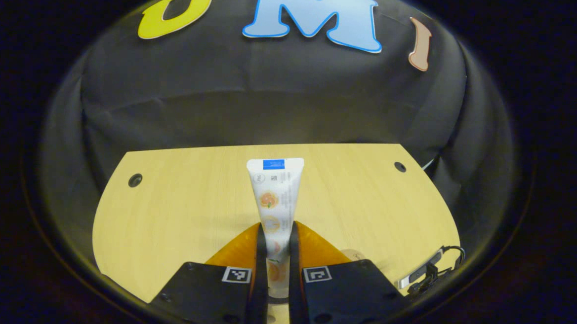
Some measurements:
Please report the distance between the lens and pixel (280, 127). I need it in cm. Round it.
52 cm
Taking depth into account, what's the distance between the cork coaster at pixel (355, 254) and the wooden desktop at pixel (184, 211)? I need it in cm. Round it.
42 cm
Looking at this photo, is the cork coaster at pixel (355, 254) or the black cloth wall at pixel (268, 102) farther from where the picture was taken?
The black cloth wall
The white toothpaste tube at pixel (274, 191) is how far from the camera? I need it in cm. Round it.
9 cm
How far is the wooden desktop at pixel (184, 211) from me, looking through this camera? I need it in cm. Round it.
31 cm
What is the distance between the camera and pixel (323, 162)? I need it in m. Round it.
0.51 m
